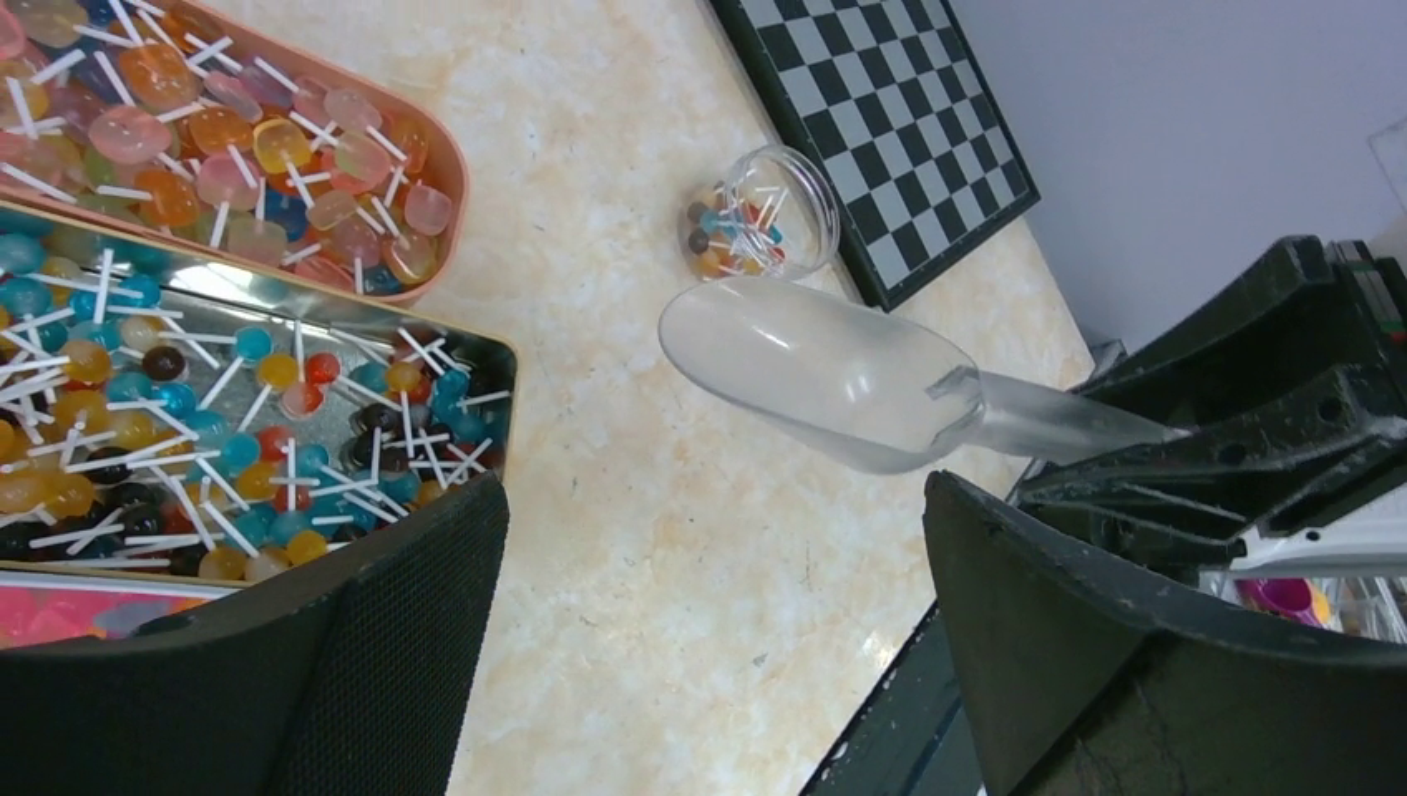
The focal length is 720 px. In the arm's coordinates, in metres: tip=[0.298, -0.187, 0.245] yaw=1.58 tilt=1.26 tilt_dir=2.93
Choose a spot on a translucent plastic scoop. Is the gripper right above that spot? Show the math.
Translucent plastic scoop: pixel (842, 372)
Where the gripper would land: (426, 572)
Offset right in the image ≈ 0.084 m
Offset up in the image ≈ 0.058 m
Image right, in the arm's axes = (cos(yaw), sin(yaw)) = (cos(1.58), sin(1.58)) = (-0.009, 1.000)
Image up, in the arm's axes = (-sin(yaw), cos(yaw)) = (-1.000, -0.009)
Move = offset right · image right + offset up · image up = 0.084 · (-0.009, 1.000) + 0.058 · (-1.000, -0.009) = (-0.059, 0.083) m
Target = tip + move = (0.298, -0.187) + (-0.059, 0.083) = (0.239, -0.104) m
Distance to move = √((-0.059)² + 0.083²) = 0.102 m
Lined up (within 0.02 m)? 0.102 ≥ 0.02, so no
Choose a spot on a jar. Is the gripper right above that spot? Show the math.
Jar: pixel (759, 223)
Where the gripper would land: (426, 572)
Offset right in the image ≈ 0.173 m
Offset up in the image ≈ 0.231 m
Image right, in the arm's axes = (cos(yaw), sin(yaw)) = (cos(1.58), sin(1.58)) = (-0.009, 1.000)
Image up, in the arm's axes = (-sin(yaw), cos(yaw)) = (-1.000, -0.009)
Move = offset right · image right + offset up · image up = 0.173 · (-0.009, 1.000) + 0.231 · (-1.000, -0.009) = (-0.233, 0.171) m
Target = tip + move = (0.298, -0.187) + (-0.233, 0.171) = (0.065, -0.016) m
Distance to move = √((-0.233)² + 0.171²) = 0.289 m
Lined up (within 0.02 m)? 0.289 ≥ 0.02, so no
